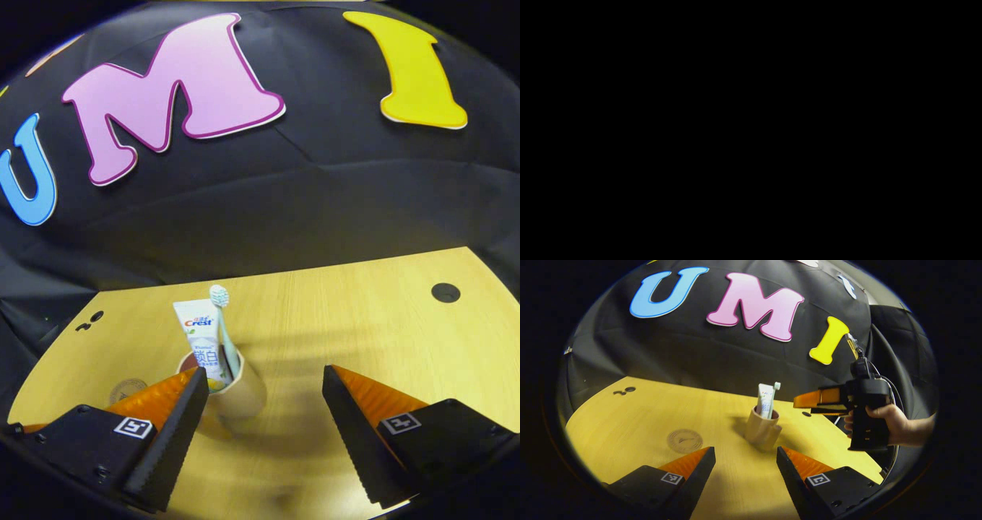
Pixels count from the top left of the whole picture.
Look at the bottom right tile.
Estimate depth: the cup at x=761, y=431. [centimeters]
about 27.2 centimeters
The spot at x=674, y=314 — depth? [centimeters]
about 33.9 centimeters
So how far is the spot at x=645, y=422 from the coaster at x=685, y=440? [centimeters]
about 13.5 centimeters
Please tell me the depth of the coaster at x=685, y=440 as seen from the camera. [centimeters]
about 24.2 centimeters
